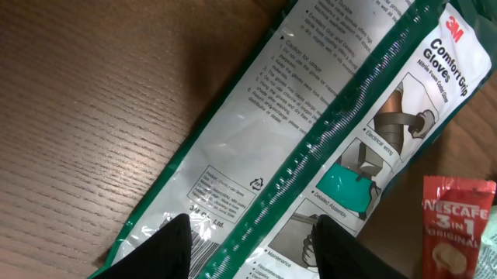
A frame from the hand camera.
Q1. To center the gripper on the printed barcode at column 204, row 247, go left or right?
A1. left

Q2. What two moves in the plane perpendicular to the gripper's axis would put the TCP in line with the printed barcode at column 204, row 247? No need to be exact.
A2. left: 0.03 m, down: 0.05 m

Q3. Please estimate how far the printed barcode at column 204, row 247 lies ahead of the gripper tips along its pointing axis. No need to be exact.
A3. roughly 0.04 m

